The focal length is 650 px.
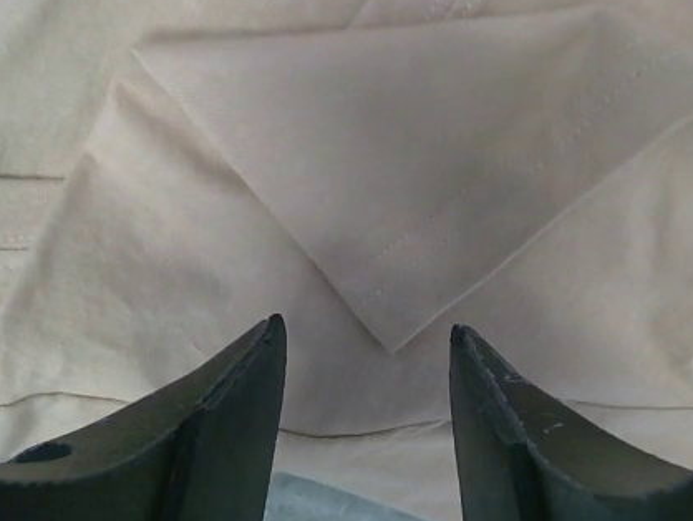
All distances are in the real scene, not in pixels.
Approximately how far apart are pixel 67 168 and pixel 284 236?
0.05 m

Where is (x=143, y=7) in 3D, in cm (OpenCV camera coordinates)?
(-4.5, -5.6, 14.6)

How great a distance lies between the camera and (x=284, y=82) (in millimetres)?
153

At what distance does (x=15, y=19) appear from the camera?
146 mm

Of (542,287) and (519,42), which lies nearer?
(519,42)

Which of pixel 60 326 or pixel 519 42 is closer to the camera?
pixel 519 42

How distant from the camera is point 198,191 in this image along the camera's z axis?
0.537ft

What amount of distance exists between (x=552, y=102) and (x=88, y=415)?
0.15 meters

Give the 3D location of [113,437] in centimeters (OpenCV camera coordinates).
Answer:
(-2.9, 2.2, 8.4)

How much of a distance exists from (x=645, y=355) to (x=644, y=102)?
7.7cm

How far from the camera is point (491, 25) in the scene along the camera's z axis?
0.488 feet

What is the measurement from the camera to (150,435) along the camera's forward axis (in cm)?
8.4

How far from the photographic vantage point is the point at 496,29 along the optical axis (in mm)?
149

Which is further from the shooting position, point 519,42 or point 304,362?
point 304,362

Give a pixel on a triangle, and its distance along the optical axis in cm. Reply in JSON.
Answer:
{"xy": [411, 173], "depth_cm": 16.3}

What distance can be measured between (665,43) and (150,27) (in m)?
0.12

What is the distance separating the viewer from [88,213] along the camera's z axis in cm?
16.5

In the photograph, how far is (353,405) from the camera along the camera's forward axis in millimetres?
191
